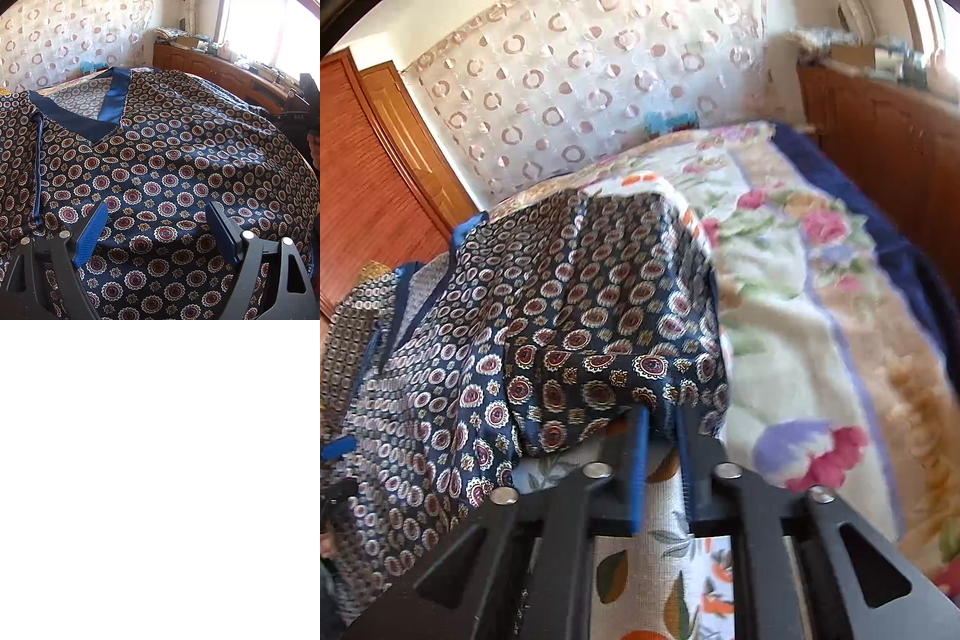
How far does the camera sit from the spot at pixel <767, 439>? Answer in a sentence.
Along the camera's viewing axis, the spot at pixel <767, 439> is 13.4 inches out.
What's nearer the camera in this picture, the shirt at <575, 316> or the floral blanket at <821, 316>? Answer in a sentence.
Between the floral blanket at <821, 316> and the shirt at <575, 316>, the nearer to the camera turns out to be the shirt.
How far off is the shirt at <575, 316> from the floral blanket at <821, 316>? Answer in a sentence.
Measured in 3D, the distance from the floral blanket at <821, 316> to the shirt at <575, 316> is 15.7 inches.
